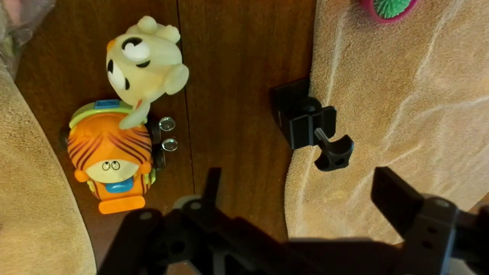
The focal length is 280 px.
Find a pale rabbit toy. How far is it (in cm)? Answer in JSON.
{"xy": [146, 70], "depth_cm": 19.0}
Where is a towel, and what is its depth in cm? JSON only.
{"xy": [399, 73], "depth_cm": 38.1}
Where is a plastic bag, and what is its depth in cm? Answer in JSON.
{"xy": [23, 12], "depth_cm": 20.7}
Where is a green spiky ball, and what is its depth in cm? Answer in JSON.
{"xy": [386, 10], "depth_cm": 28.1}
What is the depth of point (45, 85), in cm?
26.9
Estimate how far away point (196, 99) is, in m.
0.327
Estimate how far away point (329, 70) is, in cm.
32.7
